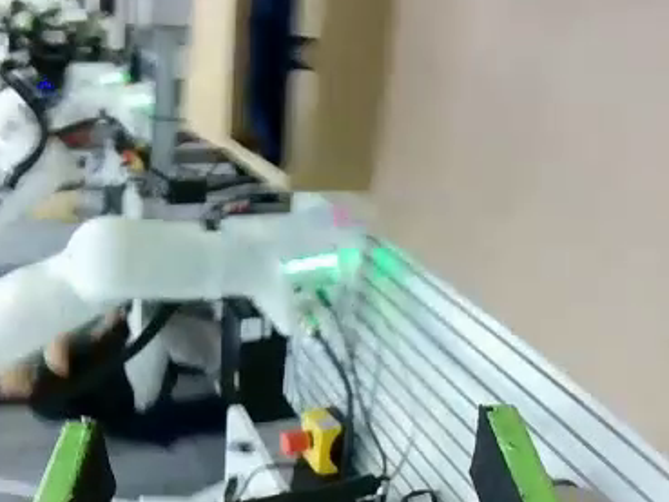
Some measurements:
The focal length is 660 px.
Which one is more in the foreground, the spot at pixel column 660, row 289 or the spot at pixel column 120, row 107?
the spot at pixel column 660, row 289
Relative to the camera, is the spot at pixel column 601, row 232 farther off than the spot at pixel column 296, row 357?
no
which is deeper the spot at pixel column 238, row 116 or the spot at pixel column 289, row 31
the spot at pixel column 238, row 116
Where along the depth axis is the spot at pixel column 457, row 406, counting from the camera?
73.1 centimetres
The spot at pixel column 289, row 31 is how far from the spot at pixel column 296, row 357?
68.1 centimetres
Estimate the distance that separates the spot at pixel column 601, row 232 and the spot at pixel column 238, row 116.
45.9 centimetres
